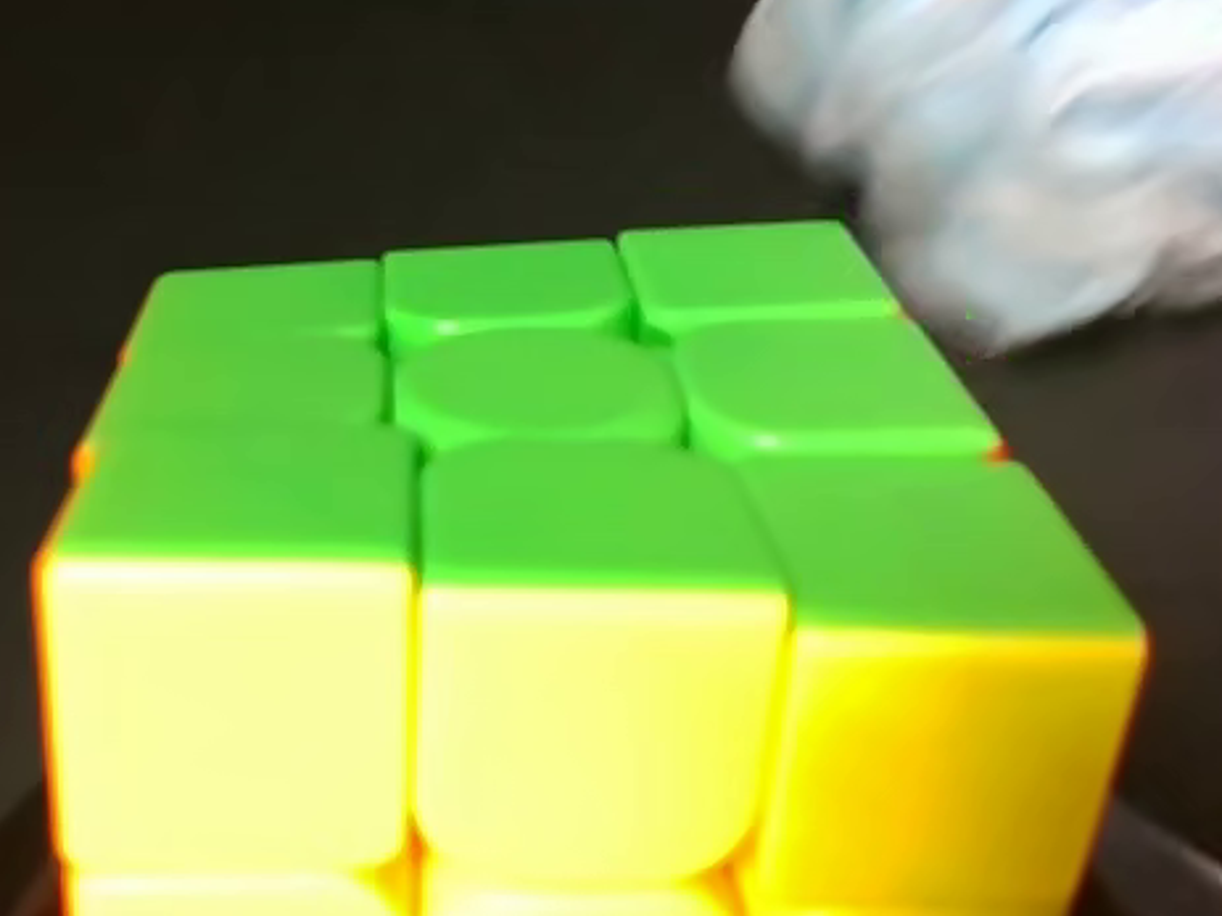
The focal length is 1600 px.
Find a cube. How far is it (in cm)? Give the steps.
Position in the image: (603, 624)
Edges: (593, 879), (608, 444)
Apparent size = sqrt((608 - 593)^2 + (879 - 444)^2) = 435 px
Real size ≈ 2.2 cm
Depth = focal length * real size / apparent size = 1600 * 2.2 / 435 = 8.1 cm
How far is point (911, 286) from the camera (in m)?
0.333
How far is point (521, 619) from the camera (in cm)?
7.4
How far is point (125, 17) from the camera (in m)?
0.352
